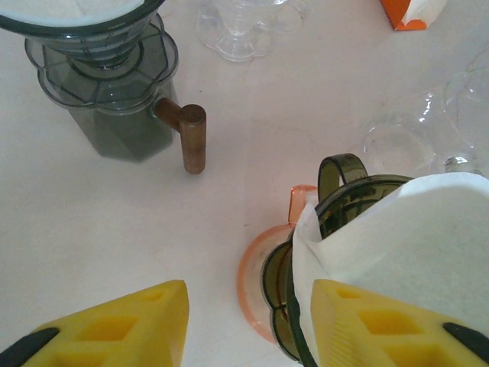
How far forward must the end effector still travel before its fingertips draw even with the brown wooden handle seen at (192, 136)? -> 5.6in
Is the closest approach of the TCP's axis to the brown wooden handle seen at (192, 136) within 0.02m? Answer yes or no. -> no
